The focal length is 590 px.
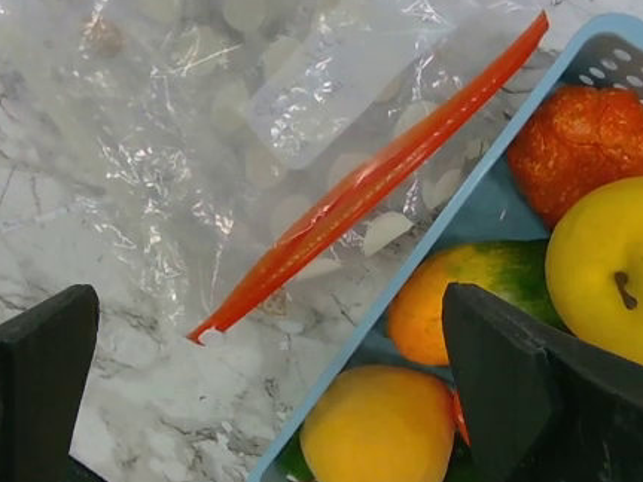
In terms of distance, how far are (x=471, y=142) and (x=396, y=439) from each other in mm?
166

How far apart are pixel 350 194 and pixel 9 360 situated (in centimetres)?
20.9

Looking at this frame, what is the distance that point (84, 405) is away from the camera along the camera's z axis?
39.9 cm

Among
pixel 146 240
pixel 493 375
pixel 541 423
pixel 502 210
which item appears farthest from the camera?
pixel 146 240

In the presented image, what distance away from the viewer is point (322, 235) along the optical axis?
0.970ft

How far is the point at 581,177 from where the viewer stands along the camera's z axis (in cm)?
29.0

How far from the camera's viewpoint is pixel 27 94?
0.39 m

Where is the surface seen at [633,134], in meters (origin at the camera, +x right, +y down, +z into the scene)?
(0.145, -0.050, 0.275)

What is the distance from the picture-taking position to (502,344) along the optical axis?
110 millimetres

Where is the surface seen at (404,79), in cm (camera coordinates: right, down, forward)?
(4.8, -9.5, 34.4)

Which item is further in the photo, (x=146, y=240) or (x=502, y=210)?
(x=146, y=240)

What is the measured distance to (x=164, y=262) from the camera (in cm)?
38.2

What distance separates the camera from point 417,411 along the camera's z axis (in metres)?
0.31

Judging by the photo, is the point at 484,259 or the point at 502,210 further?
the point at 502,210

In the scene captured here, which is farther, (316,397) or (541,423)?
(316,397)

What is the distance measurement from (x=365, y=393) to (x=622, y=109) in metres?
0.19

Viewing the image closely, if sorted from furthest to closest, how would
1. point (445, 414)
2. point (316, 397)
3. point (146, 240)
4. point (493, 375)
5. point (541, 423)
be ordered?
point (146, 240) > point (445, 414) > point (316, 397) > point (493, 375) > point (541, 423)

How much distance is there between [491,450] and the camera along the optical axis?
0.12 meters

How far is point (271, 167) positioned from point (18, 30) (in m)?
0.20

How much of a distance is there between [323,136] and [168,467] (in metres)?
0.24

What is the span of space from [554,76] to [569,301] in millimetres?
100

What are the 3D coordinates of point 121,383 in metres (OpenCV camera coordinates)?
(-0.136, 0.096, 0.393)

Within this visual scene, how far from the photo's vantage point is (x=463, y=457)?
328mm
